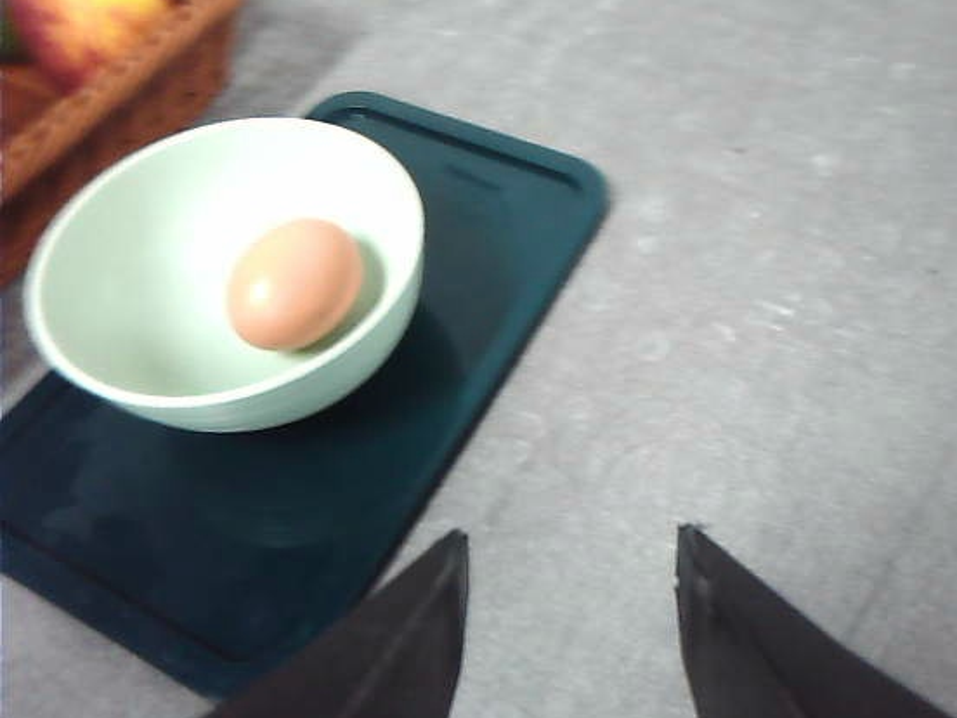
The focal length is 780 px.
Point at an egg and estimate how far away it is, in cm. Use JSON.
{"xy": [295, 285], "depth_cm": 27.7}
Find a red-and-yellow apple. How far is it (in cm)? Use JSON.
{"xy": [82, 4], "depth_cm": 34.1}
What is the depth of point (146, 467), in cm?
29.5
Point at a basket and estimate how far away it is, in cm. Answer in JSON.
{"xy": [148, 94], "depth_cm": 35.7}
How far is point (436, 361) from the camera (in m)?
0.317
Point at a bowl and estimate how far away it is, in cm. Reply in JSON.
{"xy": [129, 271], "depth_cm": 29.6}
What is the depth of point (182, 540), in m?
0.278
